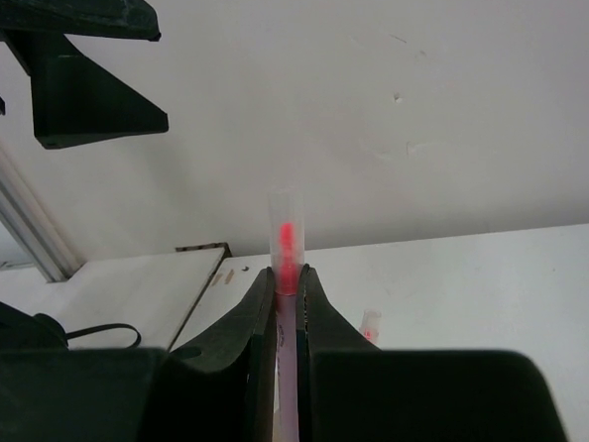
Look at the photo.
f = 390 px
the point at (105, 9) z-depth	15.9 centimetres
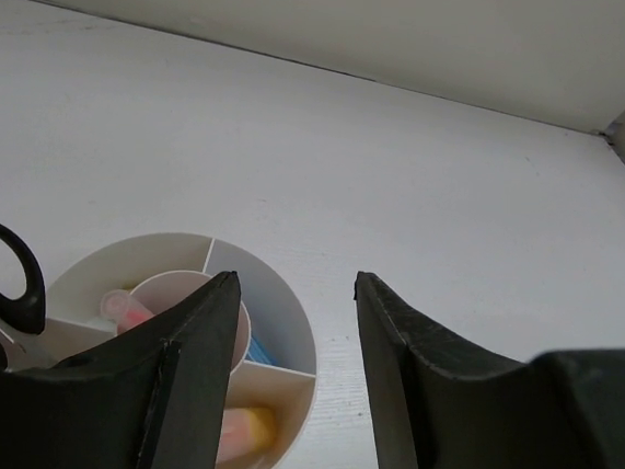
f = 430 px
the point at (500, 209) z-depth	55.5 centimetres
